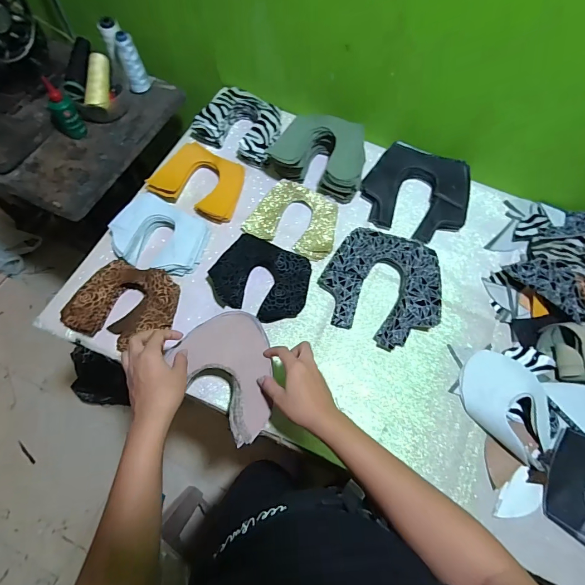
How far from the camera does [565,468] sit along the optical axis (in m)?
0.51

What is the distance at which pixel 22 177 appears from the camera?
71.4 cm

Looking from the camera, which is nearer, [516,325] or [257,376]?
[257,376]

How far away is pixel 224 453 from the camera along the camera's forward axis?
3.736ft

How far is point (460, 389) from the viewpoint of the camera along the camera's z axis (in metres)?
0.56

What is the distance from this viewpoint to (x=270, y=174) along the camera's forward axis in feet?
2.36

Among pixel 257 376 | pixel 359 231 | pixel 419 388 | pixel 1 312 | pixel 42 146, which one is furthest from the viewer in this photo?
pixel 1 312

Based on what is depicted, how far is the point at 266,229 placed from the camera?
671 mm

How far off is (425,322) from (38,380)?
4.442 feet

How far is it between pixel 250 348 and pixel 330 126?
0.45 meters

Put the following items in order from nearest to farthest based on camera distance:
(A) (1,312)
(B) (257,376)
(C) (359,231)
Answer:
(B) (257,376) → (C) (359,231) → (A) (1,312)

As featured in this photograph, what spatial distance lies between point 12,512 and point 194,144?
4.210 ft

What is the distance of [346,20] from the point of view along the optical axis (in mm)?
591

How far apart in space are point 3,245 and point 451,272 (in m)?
1.56

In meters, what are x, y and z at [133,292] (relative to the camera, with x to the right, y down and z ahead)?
(-0.280, 0.000, 0.631)

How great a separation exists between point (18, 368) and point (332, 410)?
1.38 metres

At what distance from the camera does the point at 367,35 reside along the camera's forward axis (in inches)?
23.24

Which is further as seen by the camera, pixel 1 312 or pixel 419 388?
pixel 1 312

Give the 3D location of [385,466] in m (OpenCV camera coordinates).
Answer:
(0.098, 0.183, 0.379)

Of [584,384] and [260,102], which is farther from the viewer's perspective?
[260,102]

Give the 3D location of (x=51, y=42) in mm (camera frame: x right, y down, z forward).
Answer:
(-568, -591, 845)

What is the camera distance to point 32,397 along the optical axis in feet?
4.13

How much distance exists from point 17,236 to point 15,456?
0.80 metres
